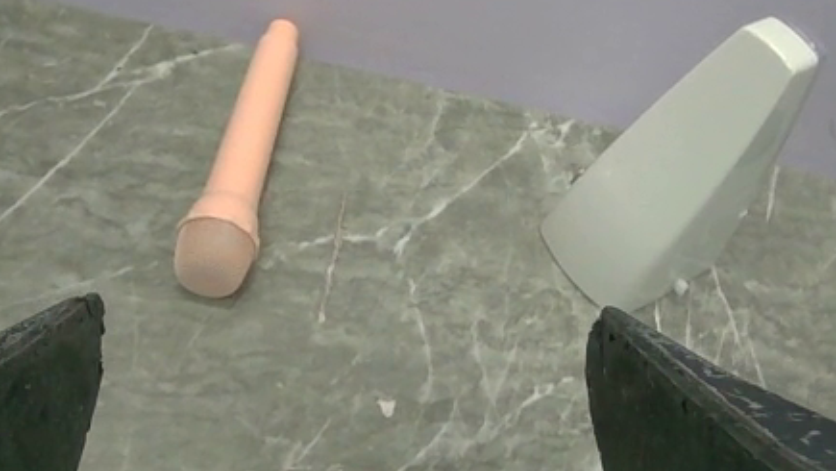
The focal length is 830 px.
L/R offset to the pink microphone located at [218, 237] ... 3.4 inches left
